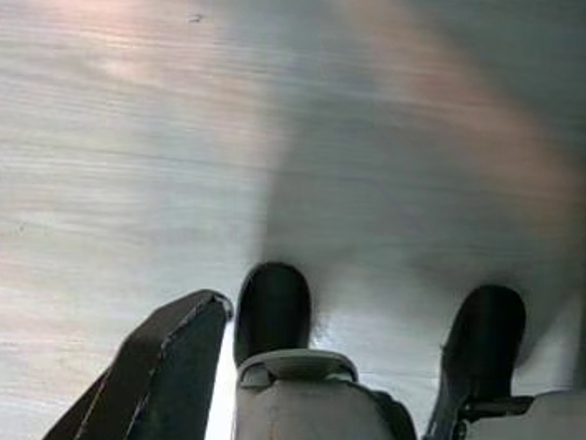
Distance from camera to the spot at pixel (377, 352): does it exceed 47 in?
No

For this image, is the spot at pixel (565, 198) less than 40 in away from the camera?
Yes

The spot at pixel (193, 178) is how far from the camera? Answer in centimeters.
Somewhere near 64.0 cm.

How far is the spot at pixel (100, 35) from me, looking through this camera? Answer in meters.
Maybe 0.626 m.

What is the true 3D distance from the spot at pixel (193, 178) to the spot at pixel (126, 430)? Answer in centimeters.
Around 57.0 cm.

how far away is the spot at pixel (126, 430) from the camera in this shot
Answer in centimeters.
About 7.7 cm from the camera.

